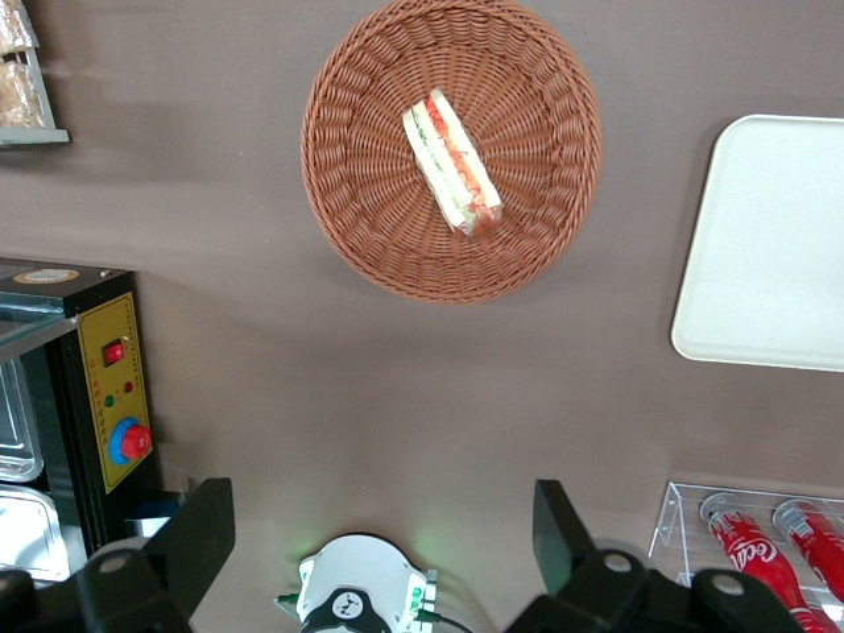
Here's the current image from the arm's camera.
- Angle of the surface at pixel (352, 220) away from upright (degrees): 33 degrees
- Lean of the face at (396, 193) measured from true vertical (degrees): 89 degrees
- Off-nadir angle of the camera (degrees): 20 degrees
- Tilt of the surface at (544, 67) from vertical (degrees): 25 degrees
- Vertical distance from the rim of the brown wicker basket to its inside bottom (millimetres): 46 mm
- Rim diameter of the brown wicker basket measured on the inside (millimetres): 274 mm
